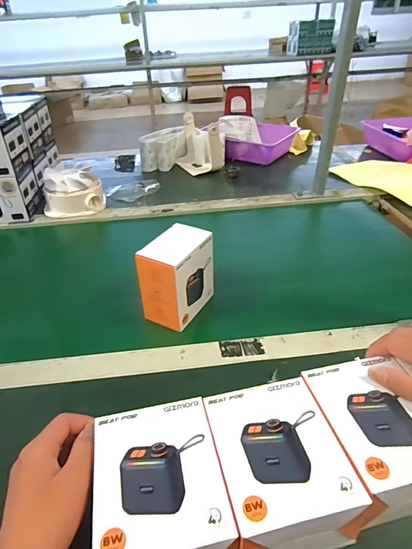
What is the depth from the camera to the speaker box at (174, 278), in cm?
51.7
